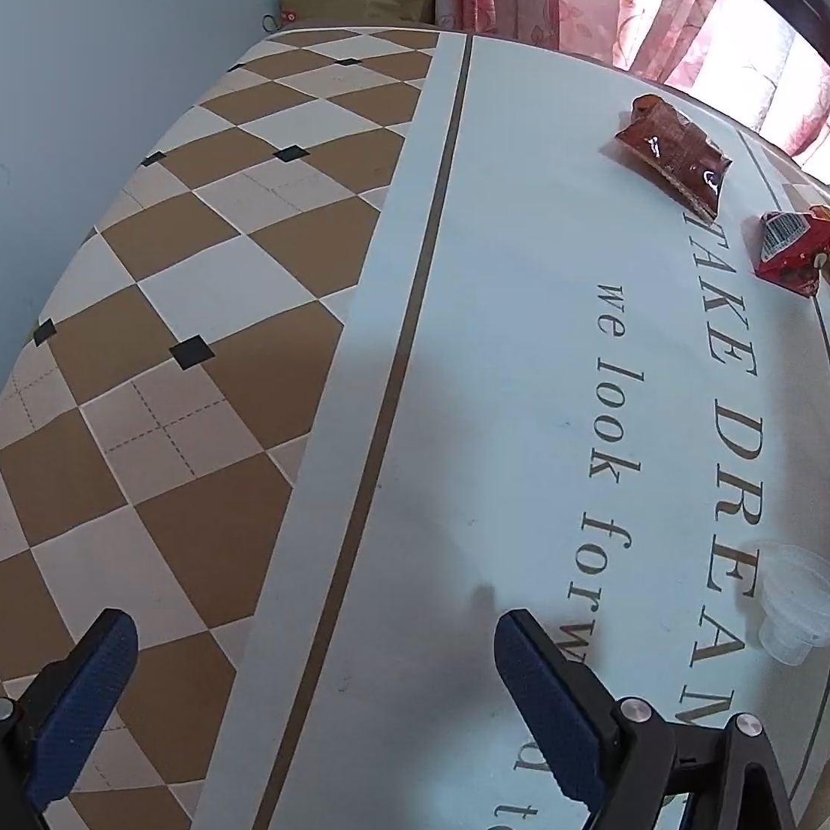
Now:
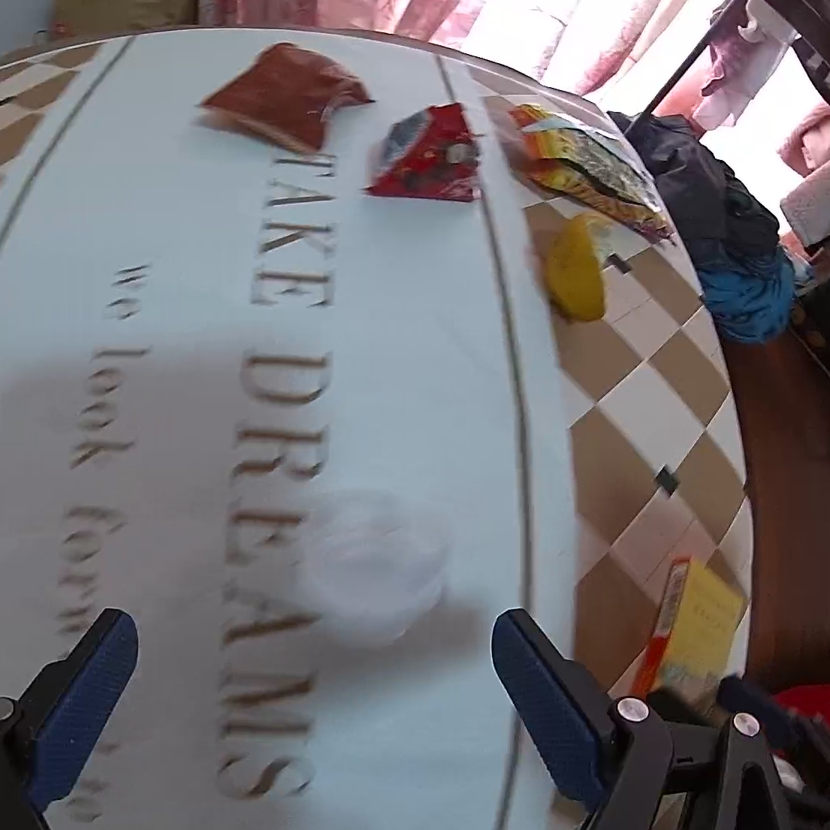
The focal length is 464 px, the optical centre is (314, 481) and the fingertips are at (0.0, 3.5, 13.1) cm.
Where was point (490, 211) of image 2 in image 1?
[819, 307]
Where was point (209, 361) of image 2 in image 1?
[692, 402]
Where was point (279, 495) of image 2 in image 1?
[737, 535]
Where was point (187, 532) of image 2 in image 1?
[680, 559]
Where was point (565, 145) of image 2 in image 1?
out of view
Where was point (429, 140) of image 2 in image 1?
[805, 243]
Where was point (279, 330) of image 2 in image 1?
[730, 387]
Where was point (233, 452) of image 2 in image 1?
[716, 491]
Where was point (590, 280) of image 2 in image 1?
out of view
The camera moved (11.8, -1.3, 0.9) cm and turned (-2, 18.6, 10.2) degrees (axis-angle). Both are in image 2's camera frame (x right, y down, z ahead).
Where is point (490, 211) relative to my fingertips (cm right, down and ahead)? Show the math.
Same point in image 1: (819, 307)
Lens distortion: too large to triangulate
Estimated depth ≈ 18.1 cm
Right of the camera ≈ 8.4 cm
Down from the camera ≈ -12.8 cm
From the fingertips = (right, down, depth) - fingertips = (8.4, -12.8, 18.1) - (0.0, 3.5, 13.1) = (8.4, -16.3, 5.0) cm
Between the fingers? no
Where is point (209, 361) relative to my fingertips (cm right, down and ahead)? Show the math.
Same point in image 1: (692, 402)
Lens distortion: too large to triangulate
Estimated depth ≈ 15.0 cm
Right of the camera ≈ -3.5 cm
Down from the camera ≈ -4.1 cm
From the fingertips = (right, down, depth) - fingertips = (-3.5, -4.1, 15.0) - (0.0, 3.5, 13.1) = (-3.5, -7.6, 1.9) cm
Between the fingers? no
